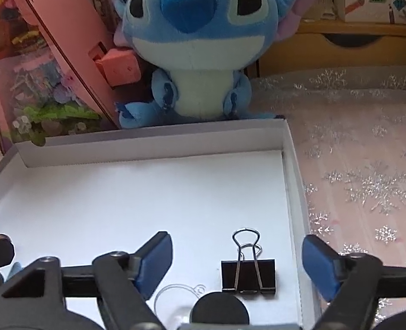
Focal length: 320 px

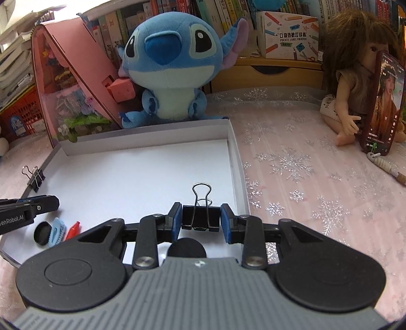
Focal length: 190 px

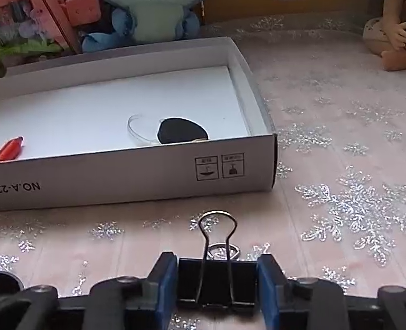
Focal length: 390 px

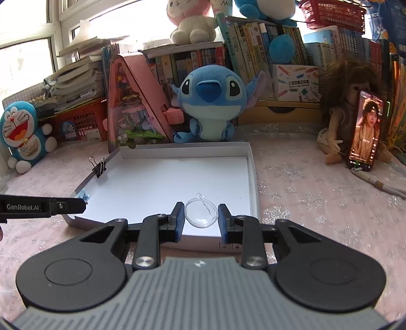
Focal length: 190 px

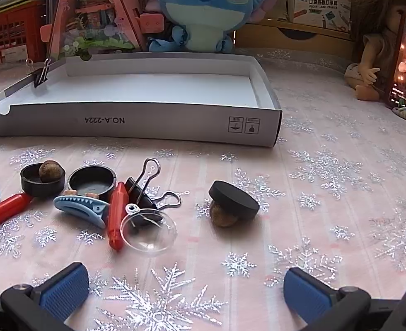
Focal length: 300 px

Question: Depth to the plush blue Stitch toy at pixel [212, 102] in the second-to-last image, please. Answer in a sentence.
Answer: The camera is separated from the plush blue Stitch toy at pixel [212, 102] in the second-to-last image by 13.9 inches.

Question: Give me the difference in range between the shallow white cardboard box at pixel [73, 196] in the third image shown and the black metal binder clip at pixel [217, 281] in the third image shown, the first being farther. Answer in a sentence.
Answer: The extra depth of the shallow white cardboard box at pixel [73, 196] in the third image shown over the black metal binder clip at pixel [217, 281] in the third image shown is 2.8 inches.

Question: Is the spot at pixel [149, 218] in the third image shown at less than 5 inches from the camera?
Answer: No.

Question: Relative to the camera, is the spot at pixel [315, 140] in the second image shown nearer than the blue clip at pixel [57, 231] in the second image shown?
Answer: No.

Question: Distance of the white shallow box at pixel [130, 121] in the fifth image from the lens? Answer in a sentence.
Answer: The white shallow box at pixel [130, 121] in the fifth image has a depth from the camera of 10.3 inches.

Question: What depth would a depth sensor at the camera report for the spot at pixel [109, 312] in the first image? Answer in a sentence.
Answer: The distance between the lens and the spot at pixel [109, 312] in the first image is 2.6 inches.

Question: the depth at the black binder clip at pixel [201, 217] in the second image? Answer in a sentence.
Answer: Along the camera's viewing axis, the black binder clip at pixel [201, 217] in the second image is 5.6 inches out.

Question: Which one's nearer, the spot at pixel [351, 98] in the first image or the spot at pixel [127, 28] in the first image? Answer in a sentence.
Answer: Comparing the spot at pixel [351, 98] in the first image with the spot at pixel [127, 28] in the first image, the nearer to the camera is the spot at pixel [127, 28] in the first image.

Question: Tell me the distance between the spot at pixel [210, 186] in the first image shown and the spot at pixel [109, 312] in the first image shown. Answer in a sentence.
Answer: The real-world distance between the spot at pixel [210, 186] in the first image shown and the spot at pixel [109, 312] in the first image shown is approximately 8.1 inches.

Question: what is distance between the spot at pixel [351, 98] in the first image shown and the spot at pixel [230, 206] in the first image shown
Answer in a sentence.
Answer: Measured in 3D, the distance from the spot at pixel [351, 98] in the first image shown to the spot at pixel [230, 206] in the first image shown is 7.9 inches.

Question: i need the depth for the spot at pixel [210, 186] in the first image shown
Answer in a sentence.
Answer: Seen from the camera, the spot at pixel [210, 186] in the first image shown lies at a depth of 10.6 inches.

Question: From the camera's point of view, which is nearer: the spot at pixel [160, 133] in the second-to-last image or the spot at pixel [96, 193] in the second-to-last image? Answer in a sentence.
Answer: The nearer to the camera, of the spot at pixel [160, 133] in the second-to-last image and the spot at pixel [96, 193] in the second-to-last image, is the spot at pixel [96, 193] in the second-to-last image.

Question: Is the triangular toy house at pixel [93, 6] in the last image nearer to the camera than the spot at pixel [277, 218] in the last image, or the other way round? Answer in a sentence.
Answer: Of the spot at pixel [277, 218] in the last image and the triangular toy house at pixel [93, 6] in the last image, the lower depth value goes to the spot at pixel [277, 218] in the last image.

